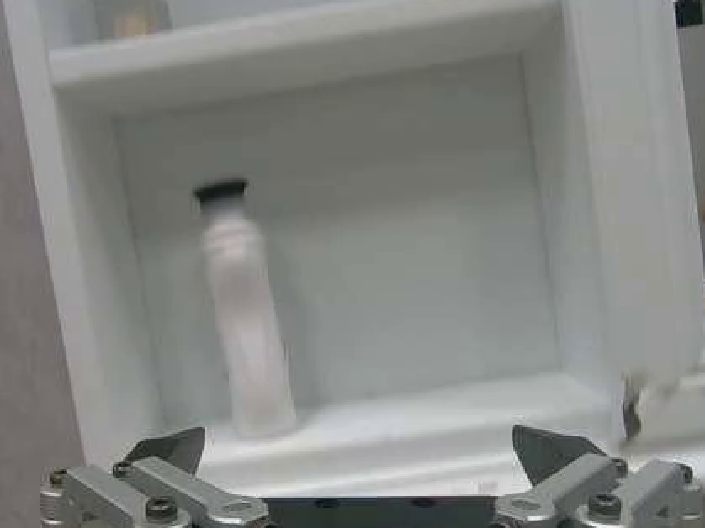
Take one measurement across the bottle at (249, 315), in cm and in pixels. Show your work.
Real size ≈ 3.4 cm
Endpoints: (215, 322), (275, 311)
Size in pixels = √((275 - 215)² + (322 - 311)²) = 61 px
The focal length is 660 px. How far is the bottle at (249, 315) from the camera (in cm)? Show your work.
Distance from the camera = focal length · real size / size in pixels = 660 · 3.4 / 61 = 36.8 cm
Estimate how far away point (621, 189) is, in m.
0.306
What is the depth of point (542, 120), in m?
0.398
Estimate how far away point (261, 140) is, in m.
0.430
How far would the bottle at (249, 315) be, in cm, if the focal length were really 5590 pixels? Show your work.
Distance from the camera = focal length · real size / size in pixels = 5590 · 3.4 / 61 = 311.6 cm
